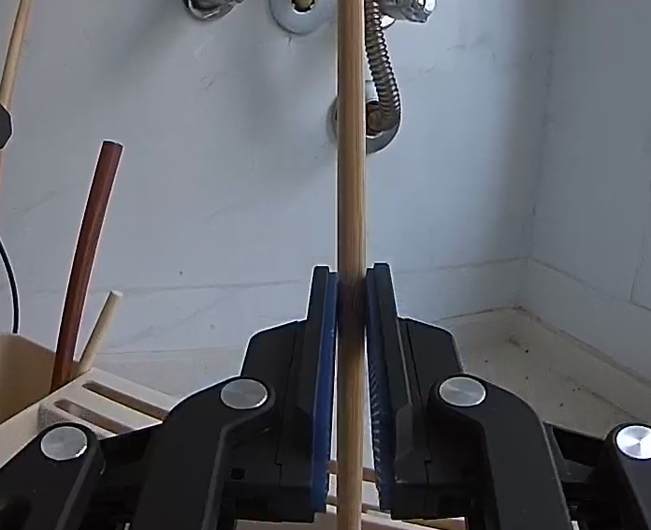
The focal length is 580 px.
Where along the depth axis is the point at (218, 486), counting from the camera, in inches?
2.7

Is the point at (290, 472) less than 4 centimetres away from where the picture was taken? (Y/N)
N

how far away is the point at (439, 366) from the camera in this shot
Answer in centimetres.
9.4

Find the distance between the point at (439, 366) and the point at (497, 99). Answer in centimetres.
49.9

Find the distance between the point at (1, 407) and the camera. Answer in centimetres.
23.1

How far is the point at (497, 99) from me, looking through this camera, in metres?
0.535

